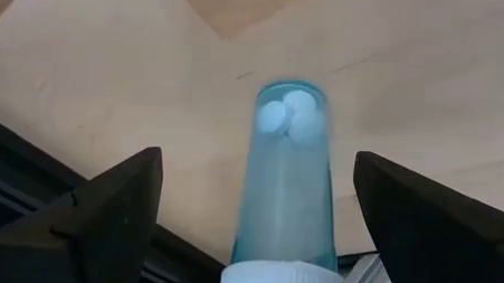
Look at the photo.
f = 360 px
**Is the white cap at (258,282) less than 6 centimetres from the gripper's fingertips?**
yes

